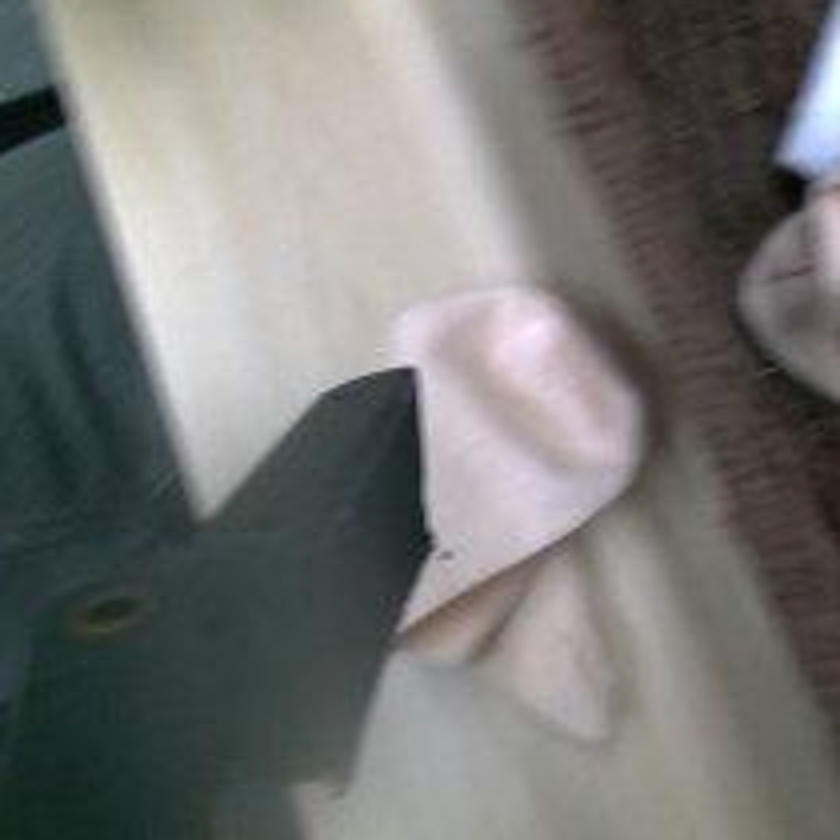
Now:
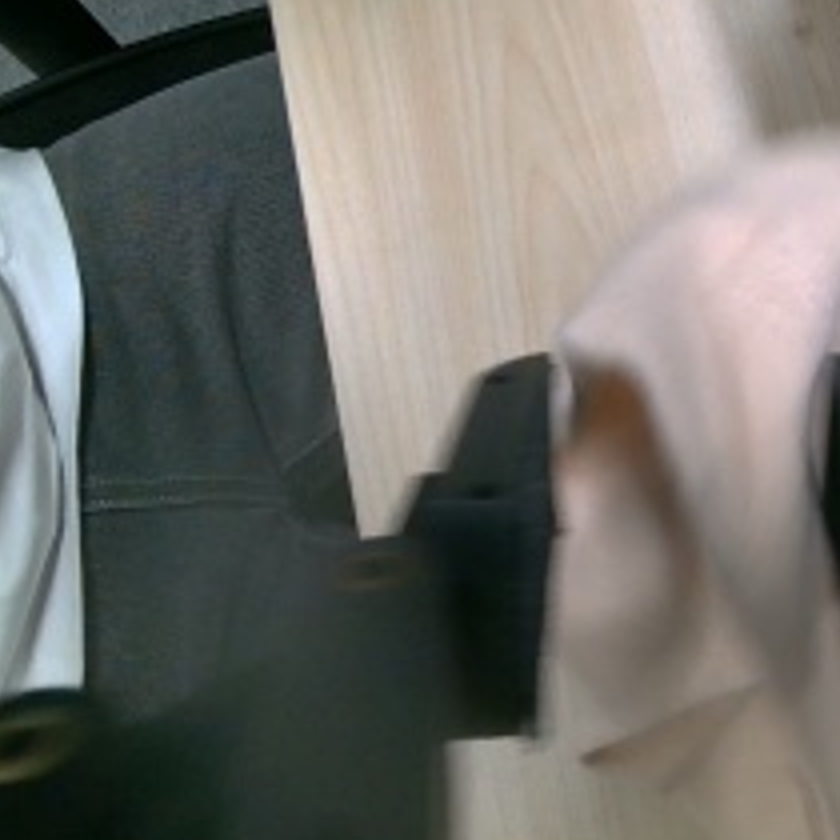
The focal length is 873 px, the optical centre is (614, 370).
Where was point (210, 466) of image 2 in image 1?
[77, 498]
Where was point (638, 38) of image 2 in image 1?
[383, 67]
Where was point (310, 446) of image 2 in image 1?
[171, 467]
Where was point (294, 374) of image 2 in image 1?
[146, 404]
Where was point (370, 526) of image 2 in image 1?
[210, 507]
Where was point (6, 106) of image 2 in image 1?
out of view
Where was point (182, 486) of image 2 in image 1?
[52, 519]
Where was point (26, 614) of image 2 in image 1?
out of view
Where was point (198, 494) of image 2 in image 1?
[68, 525]
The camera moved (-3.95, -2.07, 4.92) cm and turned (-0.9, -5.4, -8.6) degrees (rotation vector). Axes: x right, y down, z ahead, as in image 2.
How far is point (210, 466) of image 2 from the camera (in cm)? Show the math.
Same point in image 1: (77, 498)
Lens distortion: small
With the camera's turn undone = (77, 498) rotated by (0.9, 5.4, 8.6) degrees = (174, 406)
Parallax in y = 406 - 466 = -60 px
Pixels from centre = 406 - 370 = 36 px
Depth = (focal length · move down - pixels from centre · move ahead) / parallax = (873 · (-2.07) - 36 · 4.92) / (-60) = (-1807.11 - 177.12) / (-60) = -1984.23 / (-60) = 33.1 cm
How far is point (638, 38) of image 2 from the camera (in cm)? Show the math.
Same point in image 1: (383, 67)
Lens distortion: small
With the camera's turn undone = (383, 67) rotated by (0.9, 5.4, 8.6) degrees = (516, 32)
Parallax in x = 516 - 638 = -122 px
Pixels from centre = 516 - 614 = -98 px
Depth = (focal length · move right - pixels from centre · move ahead) / parallax = (873 · (-3.95) - (-98) · 4.92) / (-122) = (-3448.35 - (-482.16)) / (-122) = -2966.19 / (-122) = 24.3 cm
